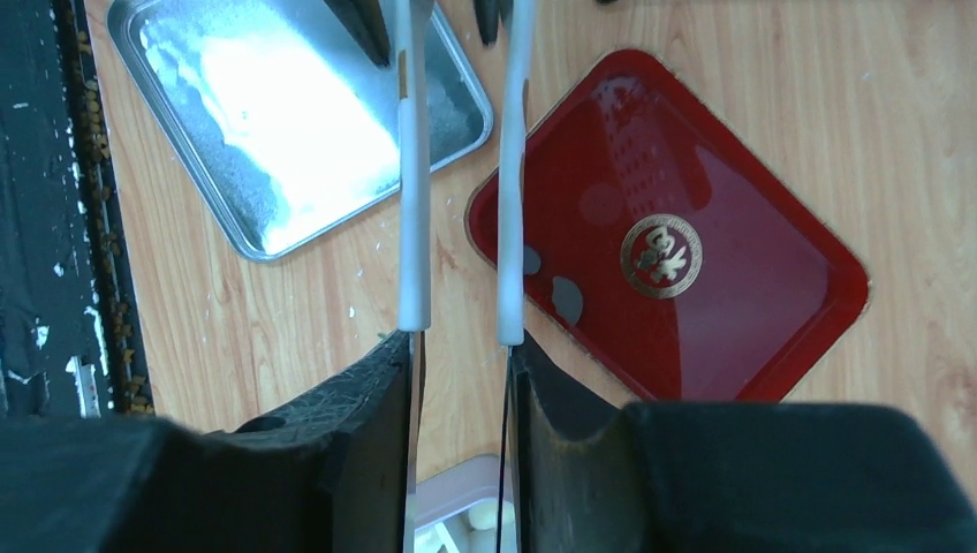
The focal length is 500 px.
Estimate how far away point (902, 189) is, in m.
0.337
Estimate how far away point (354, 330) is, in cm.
32.6
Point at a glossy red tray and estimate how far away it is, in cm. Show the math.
Position in the image: (720, 282)
Edge pixels: (538, 126), (800, 377)
Span in pixels = √((800 - 538)² + (377 - 126)²) = 363 px
Real span ≈ 23.8 cm
Distance from the camera = focal length × real span / span in pixels = 500 × 23.8 / 363 = 32.8 cm
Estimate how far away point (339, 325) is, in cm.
32.5
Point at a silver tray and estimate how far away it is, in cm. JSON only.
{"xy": [270, 97], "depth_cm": 31.4}
